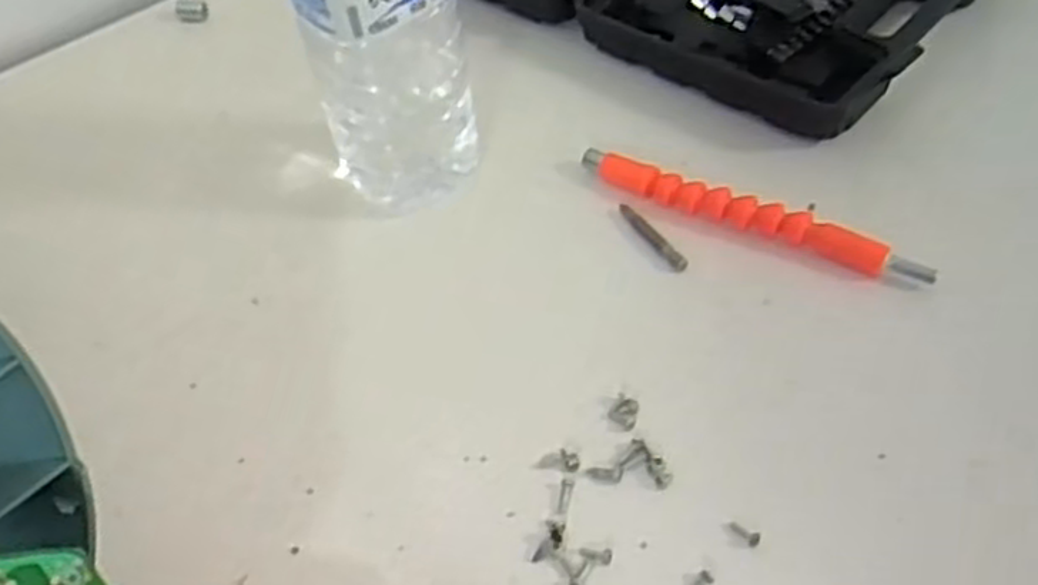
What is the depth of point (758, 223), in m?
0.46
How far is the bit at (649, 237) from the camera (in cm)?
46.6
